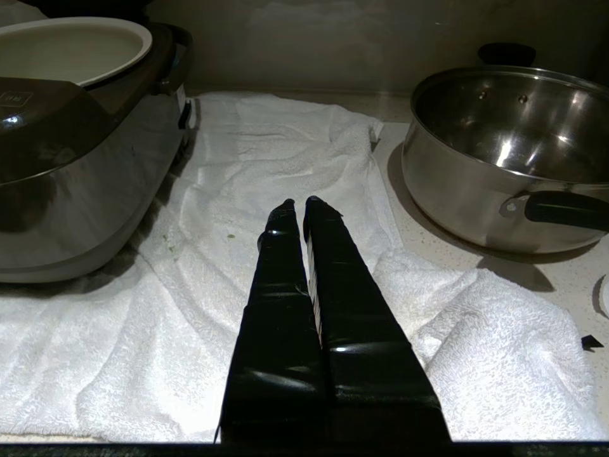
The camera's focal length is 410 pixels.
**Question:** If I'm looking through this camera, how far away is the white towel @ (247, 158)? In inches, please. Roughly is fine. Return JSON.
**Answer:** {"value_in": 22}

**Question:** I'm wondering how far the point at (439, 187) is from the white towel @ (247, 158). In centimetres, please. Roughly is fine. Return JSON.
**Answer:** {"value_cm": 25}

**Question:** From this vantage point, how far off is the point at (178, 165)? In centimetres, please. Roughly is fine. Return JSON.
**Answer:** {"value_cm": 54}

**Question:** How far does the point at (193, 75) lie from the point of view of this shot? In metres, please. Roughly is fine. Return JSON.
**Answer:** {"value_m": 0.69}

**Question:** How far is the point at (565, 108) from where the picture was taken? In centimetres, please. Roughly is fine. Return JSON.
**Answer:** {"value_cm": 53}

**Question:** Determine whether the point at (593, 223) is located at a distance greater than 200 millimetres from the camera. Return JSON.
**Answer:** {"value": true}

